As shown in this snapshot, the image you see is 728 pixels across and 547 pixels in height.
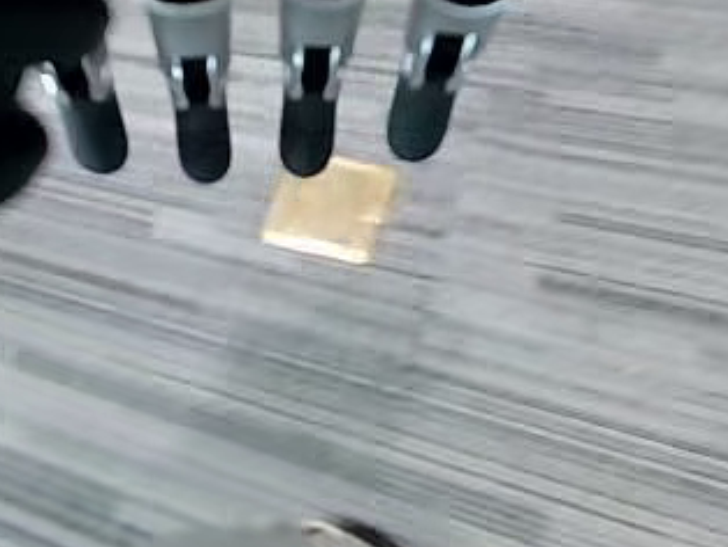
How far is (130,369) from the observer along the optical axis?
0.690 meters

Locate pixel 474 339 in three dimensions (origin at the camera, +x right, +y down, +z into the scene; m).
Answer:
(0.094, 0.058, 0.657)

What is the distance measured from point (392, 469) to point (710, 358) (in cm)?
26.8

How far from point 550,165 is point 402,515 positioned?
342mm

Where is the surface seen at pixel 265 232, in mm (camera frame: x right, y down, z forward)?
(-99, -41, 724)

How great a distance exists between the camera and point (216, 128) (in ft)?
0.588

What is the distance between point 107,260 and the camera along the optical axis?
0.738 metres

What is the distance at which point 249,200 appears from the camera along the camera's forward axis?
741 millimetres

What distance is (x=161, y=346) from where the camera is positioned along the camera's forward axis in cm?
69.6

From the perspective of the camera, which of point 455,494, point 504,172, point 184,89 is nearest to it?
point 184,89

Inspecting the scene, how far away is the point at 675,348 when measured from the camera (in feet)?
2.077

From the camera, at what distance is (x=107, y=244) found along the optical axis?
0.745m

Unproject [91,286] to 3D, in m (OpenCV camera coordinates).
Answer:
(-0.283, 0.013, 0.730)

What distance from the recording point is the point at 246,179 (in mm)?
749

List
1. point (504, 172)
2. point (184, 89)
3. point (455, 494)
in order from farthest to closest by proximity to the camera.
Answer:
point (504, 172) → point (455, 494) → point (184, 89)

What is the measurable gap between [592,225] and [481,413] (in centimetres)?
19.4

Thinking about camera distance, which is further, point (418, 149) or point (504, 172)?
point (504, 172)

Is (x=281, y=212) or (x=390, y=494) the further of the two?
(x=281, y=212)

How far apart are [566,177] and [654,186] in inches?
2.83

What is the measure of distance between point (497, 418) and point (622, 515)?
4.47 inches

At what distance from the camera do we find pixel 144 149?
0.783 m

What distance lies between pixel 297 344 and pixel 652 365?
296mm

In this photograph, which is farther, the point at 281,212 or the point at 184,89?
the point at 281,212
